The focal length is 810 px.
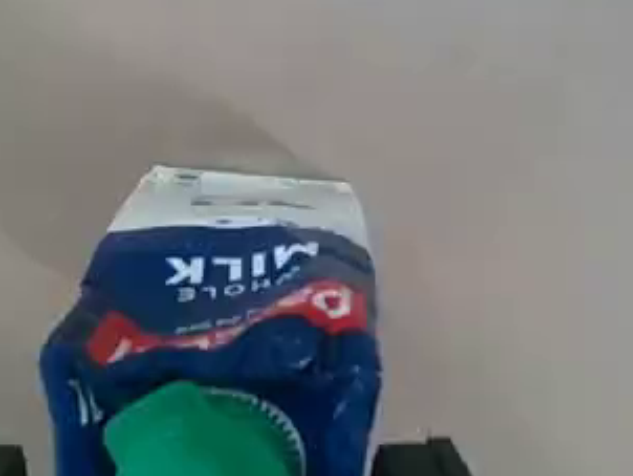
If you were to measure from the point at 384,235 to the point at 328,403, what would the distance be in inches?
7.37

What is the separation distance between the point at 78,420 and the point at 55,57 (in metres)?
0.194

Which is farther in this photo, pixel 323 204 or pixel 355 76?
pixel 355 76

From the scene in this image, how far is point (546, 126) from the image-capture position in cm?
31.3

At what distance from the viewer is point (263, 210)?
8.92 inches

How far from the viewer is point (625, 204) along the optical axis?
0.324 m

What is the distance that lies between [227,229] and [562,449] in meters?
0.219

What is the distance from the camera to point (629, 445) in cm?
35.8

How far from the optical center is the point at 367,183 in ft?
1.038

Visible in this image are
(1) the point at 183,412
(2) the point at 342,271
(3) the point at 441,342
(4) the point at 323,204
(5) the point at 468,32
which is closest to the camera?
(1) the point at 183,412

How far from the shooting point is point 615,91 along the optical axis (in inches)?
12.19

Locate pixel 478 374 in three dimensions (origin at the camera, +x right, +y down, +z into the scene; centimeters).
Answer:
(6.6, 5.6, 34.4)

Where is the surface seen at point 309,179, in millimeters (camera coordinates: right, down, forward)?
(-3, -23, 315)

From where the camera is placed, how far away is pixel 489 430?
35.3 cm

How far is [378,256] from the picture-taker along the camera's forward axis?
12.86 inches

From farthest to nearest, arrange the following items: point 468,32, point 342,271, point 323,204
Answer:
point 468,32 > point 323,204 > point 342,271

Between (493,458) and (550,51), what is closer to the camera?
(550,51)

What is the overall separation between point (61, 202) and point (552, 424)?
223 mm

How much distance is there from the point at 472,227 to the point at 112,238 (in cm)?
16.6

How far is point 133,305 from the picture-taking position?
0.166 meters

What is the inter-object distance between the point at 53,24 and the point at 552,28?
0.606 ft

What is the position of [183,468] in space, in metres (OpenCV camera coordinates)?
(-0.022, 0.038, 0.133)

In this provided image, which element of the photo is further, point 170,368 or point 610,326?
point 610,326
